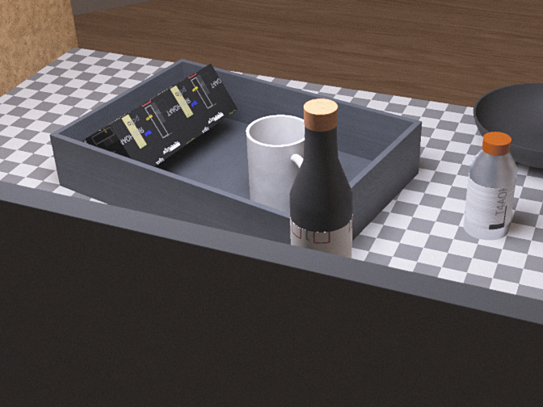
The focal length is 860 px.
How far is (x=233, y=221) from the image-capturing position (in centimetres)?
94.6

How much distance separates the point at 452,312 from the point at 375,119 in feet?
2.071

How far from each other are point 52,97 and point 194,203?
0.460m

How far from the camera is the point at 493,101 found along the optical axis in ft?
3.840

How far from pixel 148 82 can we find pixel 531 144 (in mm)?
524

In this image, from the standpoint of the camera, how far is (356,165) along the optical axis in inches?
43.79

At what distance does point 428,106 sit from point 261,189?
0.360 metres

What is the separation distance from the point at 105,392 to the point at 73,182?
480mm

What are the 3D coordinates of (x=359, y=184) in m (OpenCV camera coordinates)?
(0.097, -0.021, 0.951)

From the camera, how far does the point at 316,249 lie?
81.2 centimetres

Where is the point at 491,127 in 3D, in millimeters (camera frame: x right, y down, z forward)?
(296, -103, 1153)

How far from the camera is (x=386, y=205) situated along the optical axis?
3.404 feet

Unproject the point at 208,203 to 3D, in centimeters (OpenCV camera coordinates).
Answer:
(-7.1, 0.0, 95.5)

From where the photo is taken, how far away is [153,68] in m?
1.394

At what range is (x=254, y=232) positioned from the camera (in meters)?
0.935

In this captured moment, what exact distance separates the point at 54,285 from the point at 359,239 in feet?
1.489

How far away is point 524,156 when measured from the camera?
3.439ft

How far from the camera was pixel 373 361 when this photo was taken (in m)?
0.523
